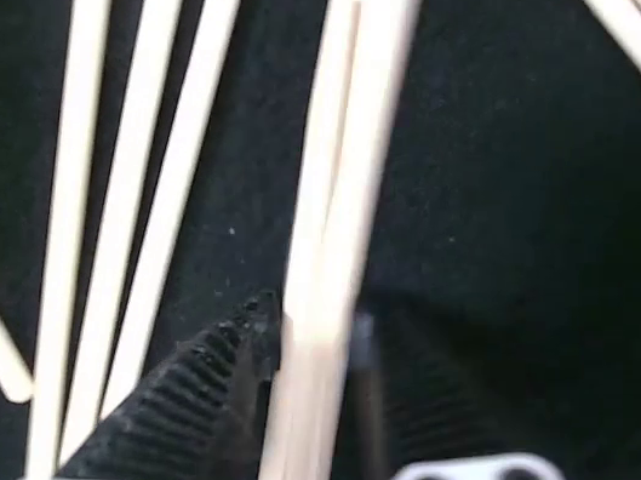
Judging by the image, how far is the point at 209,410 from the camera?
0.311 feet

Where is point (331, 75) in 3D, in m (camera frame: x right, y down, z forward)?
(0.002, -0.032, 0.107)

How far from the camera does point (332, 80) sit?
107mm

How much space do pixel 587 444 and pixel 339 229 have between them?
0.081 meters

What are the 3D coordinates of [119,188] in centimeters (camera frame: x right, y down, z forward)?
(-4.1, -1.1, 11.3)

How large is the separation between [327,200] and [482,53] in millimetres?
42

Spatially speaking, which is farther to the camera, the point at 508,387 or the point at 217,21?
the point at 508,387

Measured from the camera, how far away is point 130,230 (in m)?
0.116

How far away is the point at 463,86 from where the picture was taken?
0.357 feet

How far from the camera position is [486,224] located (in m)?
0.117

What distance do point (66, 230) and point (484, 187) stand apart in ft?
0.287

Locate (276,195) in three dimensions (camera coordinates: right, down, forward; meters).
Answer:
(-0.009, -0.009, 0.115)

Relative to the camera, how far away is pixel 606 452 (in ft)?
0.437

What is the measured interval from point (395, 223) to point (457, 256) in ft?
0.051

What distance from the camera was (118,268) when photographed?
0.118 metres

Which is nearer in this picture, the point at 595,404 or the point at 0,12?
the point at 0,12

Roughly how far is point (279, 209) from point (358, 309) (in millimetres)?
28

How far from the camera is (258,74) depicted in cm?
10.8

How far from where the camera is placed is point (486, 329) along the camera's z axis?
12.4cm

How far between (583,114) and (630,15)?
20mm
